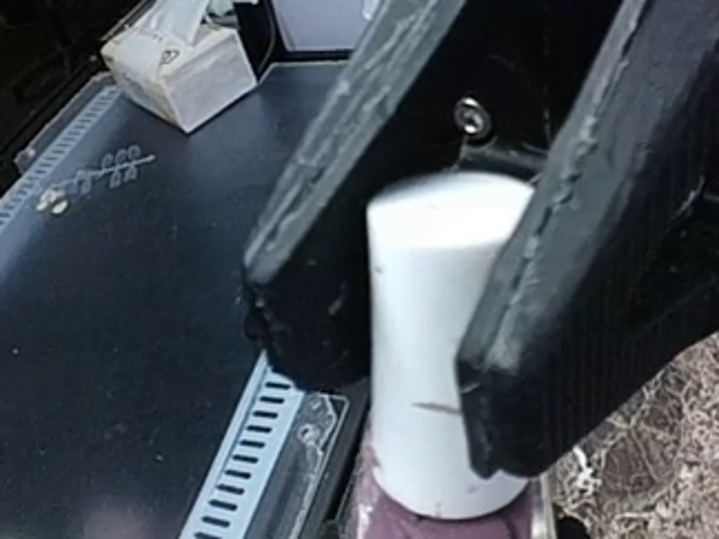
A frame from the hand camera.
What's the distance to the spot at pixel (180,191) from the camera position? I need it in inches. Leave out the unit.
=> 25.6
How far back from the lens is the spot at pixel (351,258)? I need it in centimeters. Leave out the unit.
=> 6.6
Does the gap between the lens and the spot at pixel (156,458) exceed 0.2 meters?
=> Yes.
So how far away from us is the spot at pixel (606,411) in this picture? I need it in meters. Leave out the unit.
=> 0.063
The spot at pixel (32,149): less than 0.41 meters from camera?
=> No.
